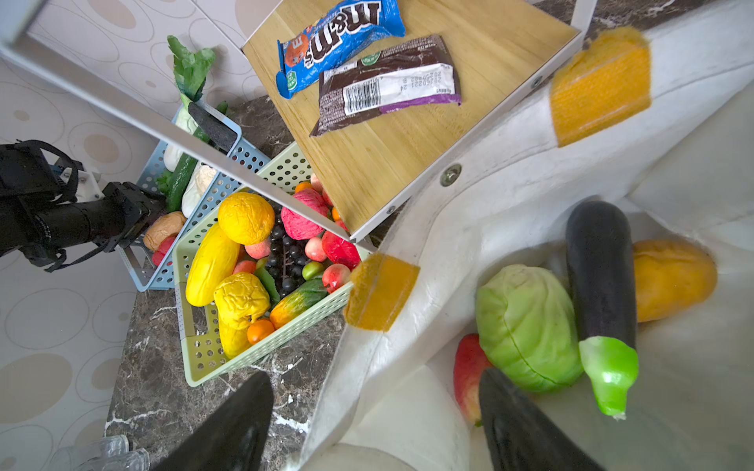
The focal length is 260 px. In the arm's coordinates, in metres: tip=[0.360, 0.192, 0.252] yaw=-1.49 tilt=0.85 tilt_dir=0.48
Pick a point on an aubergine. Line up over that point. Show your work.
Aubergine: pixel (598, 231)
Where the gripper would land: (457, 339)
Gap right in the picture ≈ 0.123 m
Gap up in the picture ≈ 0.079 m
Picture right, in the arm's axes = (cos(yaw), sin(yaw)) = (cos(-1.49), sin(-1.49)) = (0.081, -0.997)
Picture up, in the arm's axes = (-sin(yaw), cos(yaw)) = (0.997, 0.081)
Move = gap right · picture right + gap up · picture up = 0.123 · (0.081, -0.997) + 0.079 · (0.997, 0.081) = (0.089, -0.116) m
Target = tip + move = (0.360, 0.192) + (0.089, -0.116) = (0.449, 0.076) m
Length of the move = √(0.089² + (-0.116)²) = 0.146 m
Already lined up (within 0.02 m)? 0.146 ≥ 0.02, so no
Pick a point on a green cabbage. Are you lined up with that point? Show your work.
Green cabbage: pixel (524, 306)
Where the gripper would land: (457, 339)
Gap right in the picture ≈ 0.065 m
Gap up in the picture ≈ 0.029 m
Picture right, in the arm's axes = (cos(yaw), sin(yaw)) = (cos(-1.49), sin(-1.49)) = (0.081, -0.997)
Picture up, in the arm's axes = (-sin(yaw), cos(yaw)) = (0.997, 0.081)
Move = gap right · picture right + gap up · picture up = 0.065 · (0.081, -0.997) + 0.029 · (0.997, 0.081) = (0.034, -0.062) m
Target = tip + move = (0.360, 0.192) + (0.034, -0.062) = (0.394, 0.130) m
Length of the move = √(0.034² + (-0.062)²) = 0.071 m
Lined up (within 0.02 m)? 0.071 ≥ 0.02, so no
